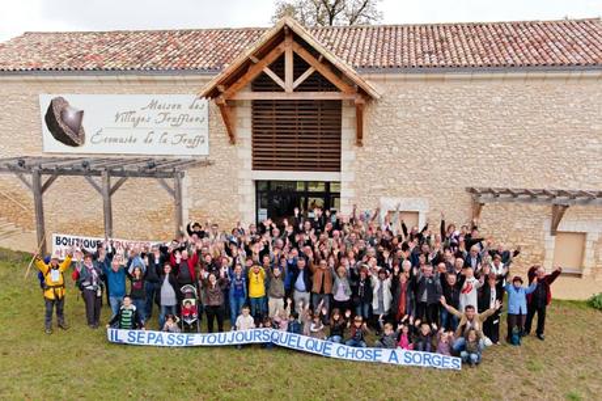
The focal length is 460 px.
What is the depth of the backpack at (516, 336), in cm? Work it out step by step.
Edge pixels: (516, 326), (516, 345)
Actual size ≈ 35.3 cm
Size in pixels = 345 − 326 = 19 px
Distance from the camera = focal length × actual size / size in pixels = 460 × 35.3 / 19 = 854.6 cm
